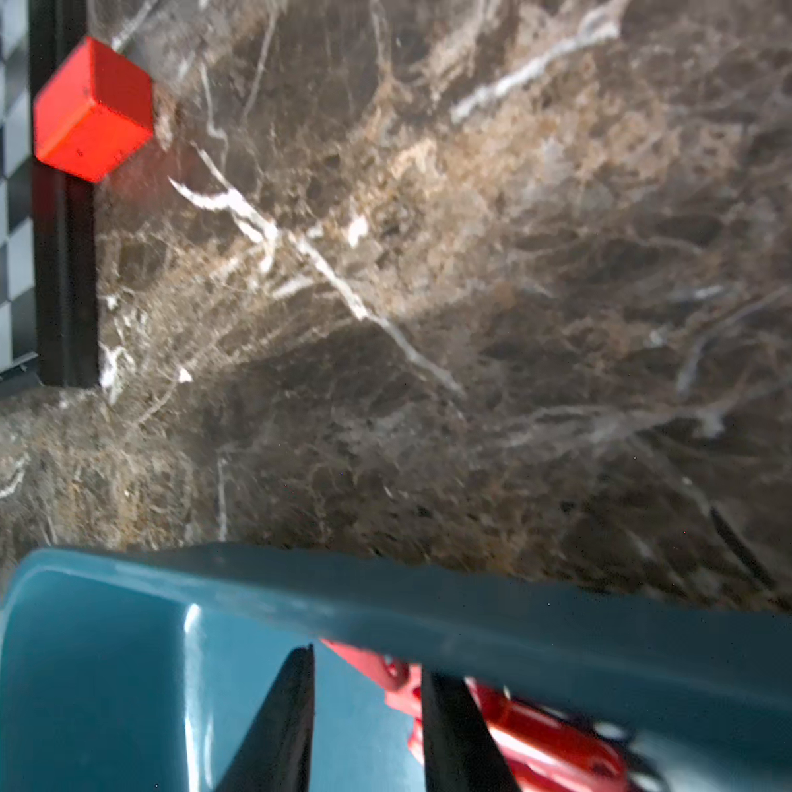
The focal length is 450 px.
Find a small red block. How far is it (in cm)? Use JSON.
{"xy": [91, 108], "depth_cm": 19.3}
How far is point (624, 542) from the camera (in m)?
0.10
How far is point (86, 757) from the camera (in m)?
0.15
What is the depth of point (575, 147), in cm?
10.9
